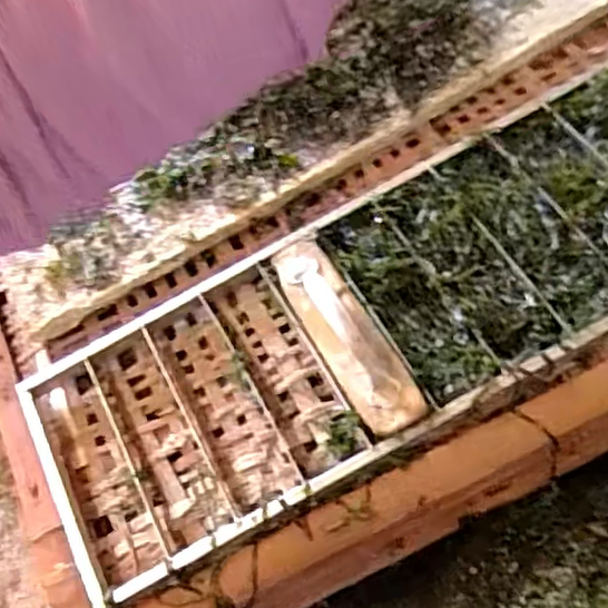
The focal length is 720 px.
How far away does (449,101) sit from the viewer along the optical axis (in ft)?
2.620

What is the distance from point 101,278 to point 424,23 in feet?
1.447

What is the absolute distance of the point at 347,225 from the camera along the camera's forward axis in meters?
0.713

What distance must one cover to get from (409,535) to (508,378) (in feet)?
0.507

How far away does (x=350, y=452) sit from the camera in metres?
0.598

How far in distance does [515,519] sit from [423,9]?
0.556 m

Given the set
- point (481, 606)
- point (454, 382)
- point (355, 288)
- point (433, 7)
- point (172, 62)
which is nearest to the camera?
point (172, 62)

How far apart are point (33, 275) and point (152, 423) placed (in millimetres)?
231

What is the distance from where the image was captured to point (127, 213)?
80.3 cm

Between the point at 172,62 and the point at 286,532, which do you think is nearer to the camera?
the point at 172,62

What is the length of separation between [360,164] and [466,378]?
0.934 ft

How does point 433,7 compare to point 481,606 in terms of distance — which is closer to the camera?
point 481,606

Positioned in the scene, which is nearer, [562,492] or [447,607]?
[447,607]

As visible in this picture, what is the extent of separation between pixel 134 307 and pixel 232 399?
16.9 centimetres

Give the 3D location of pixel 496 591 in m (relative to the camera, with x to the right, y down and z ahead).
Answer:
(0.152, 0.227, 0.536)

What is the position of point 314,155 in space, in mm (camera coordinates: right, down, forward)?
(11, -149, 790)

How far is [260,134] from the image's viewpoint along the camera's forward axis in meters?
0.816

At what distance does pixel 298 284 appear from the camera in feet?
2.235

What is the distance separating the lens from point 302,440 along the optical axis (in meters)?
0.622

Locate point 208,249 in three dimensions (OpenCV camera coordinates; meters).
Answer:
(-0.099, -0.051, 0.764)

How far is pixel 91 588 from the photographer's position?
0.571 meters

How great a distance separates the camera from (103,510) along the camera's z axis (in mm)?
630

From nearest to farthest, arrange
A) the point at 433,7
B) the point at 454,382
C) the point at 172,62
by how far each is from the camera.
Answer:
the point at 172,62 → the point at 454,382 → the point at 433,7
